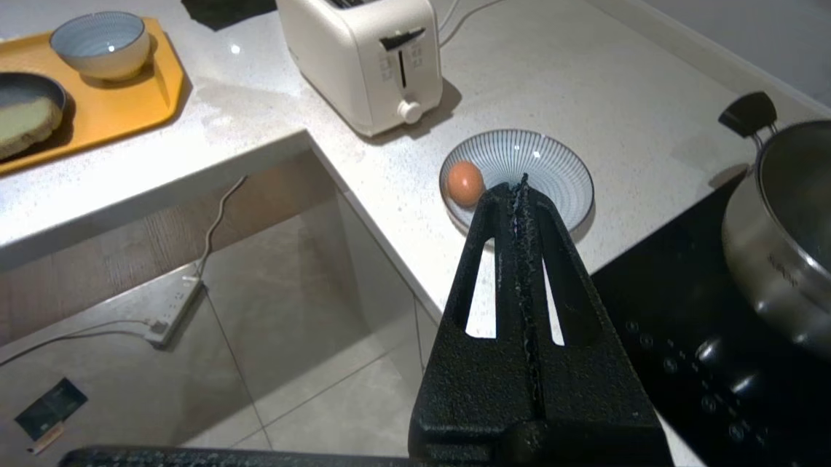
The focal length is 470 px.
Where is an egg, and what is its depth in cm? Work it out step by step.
Position in the image: (464, 177)
Edge pixels: (466, 161), (466, 206)
Size in pixels = 206 - 161 = 45 px
Physical size ≈ 5.2 cm
Depth = focal length × physical size / size in pixels = 470 × 5.2 / 45 = 54.3 cm
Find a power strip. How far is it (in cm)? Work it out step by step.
Position in the image: (183, 296)
Edge pixels: (155, 347), (191, 275)
Size in pixels = √((191 - 155)² + (347 - 275)²) = 80 px
Physical size ≈ 22.0 cm
Depth = focal length × physical size / size in pixels = 470 × 22.0 / 80 = 129.2 cm
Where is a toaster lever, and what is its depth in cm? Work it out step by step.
Position in the image: (396, 41)
Edge pixels: (383, 45), (420, 35)
Size in pixels = √((420 - 383)² + (45 - 35)²) = 38 px
Physical size ≈ 4.4 cm
Depth = focal length × physical size / size in pixels = 470 × 4.4 / 38 = 54.4 cm
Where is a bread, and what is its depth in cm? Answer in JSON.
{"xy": [30, 119], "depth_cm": 56.8}
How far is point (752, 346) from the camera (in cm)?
45.6
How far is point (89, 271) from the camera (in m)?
1.42
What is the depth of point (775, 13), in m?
0.65
